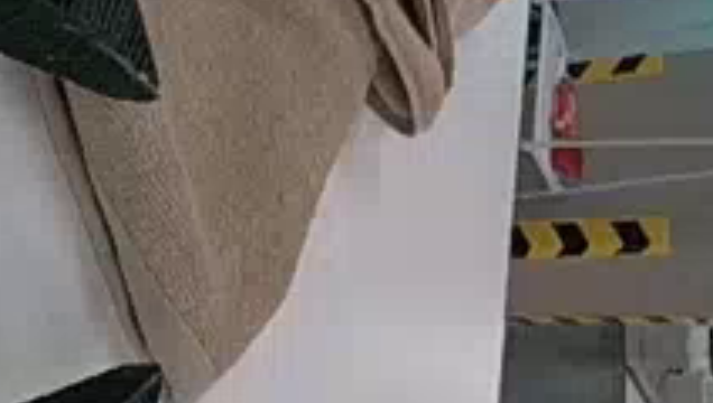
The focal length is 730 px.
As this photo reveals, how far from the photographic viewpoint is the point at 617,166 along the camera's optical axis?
230.5 cm

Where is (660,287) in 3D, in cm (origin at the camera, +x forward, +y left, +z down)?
(244.7, -106.3, 29.9)

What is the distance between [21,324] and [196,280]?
0.204 feet

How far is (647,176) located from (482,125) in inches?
70.62

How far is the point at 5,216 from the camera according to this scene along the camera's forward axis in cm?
24.4

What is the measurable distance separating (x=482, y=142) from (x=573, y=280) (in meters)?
2.03

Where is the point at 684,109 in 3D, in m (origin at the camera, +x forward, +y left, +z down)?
(2.285, -1.064, -0.301)

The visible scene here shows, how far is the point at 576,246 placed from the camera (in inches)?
89.40

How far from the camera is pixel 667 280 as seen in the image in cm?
239.7

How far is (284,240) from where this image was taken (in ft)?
1.09

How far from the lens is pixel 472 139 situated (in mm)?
618

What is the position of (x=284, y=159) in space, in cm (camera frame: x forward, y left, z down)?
(33.9, 3.2, -1.9)

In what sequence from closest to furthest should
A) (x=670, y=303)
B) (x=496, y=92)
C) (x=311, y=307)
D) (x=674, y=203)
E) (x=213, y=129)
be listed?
(x=213, y=129) → (x=311, y=307) → (x=496, y=92) → (x=674, y=203) → (x=670, y=303)

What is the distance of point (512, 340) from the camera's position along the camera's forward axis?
3.36m

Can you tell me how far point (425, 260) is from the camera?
20.14 inches

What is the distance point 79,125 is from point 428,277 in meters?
0.31

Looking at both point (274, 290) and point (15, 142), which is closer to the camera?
point (15, 142)

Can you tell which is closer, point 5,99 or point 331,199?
point 5,99

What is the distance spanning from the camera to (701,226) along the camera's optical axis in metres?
2.09

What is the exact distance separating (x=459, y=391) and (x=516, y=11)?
40.7cm

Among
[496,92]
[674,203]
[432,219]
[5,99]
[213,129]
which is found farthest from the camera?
[674,203]

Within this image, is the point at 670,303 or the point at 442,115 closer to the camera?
the point at 442,115

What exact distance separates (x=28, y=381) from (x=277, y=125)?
0.15 metres
